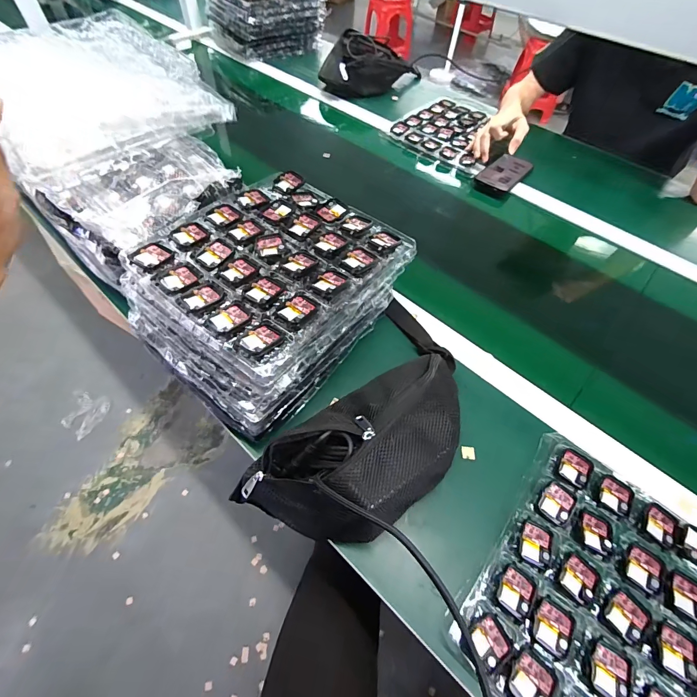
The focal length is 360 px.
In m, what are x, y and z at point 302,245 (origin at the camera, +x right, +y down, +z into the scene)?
(-0.060, -0.135, 0.472)

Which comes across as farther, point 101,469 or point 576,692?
point 101,469

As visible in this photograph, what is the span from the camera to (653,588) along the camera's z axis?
37.7 centimetres

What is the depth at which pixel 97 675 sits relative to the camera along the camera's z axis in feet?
2.787

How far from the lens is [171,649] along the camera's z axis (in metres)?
0.879

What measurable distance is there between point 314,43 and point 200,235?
1.071 metres

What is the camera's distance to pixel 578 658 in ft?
1.168

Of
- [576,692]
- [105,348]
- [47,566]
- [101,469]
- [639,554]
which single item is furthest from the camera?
[105,348]

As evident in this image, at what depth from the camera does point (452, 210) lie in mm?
755

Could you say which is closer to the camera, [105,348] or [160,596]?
[160,596]

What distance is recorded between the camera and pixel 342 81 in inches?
37.55

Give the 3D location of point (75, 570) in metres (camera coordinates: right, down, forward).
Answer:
(-0.724, 0.587, 0.955)

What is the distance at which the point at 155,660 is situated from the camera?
86.8 centimetres

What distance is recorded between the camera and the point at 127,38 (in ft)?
2.045

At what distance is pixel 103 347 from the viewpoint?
4.256 feet

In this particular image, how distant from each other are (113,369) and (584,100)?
64.95 inches

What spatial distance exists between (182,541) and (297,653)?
2.073ft

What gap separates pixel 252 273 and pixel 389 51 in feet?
3.044

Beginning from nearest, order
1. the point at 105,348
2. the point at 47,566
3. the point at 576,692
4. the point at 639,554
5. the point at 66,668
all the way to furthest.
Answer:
the point at 576,692 < the point at 639,554 < the point at 66,668 < the point at 47,566 < the point at 105,348

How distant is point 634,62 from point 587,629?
113.9 cm

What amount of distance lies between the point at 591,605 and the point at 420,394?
0.912 ft

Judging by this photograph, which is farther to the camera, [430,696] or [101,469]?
[101,469]

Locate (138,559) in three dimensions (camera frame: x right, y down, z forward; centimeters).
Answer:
(-57.2, 57.3, 98.2)
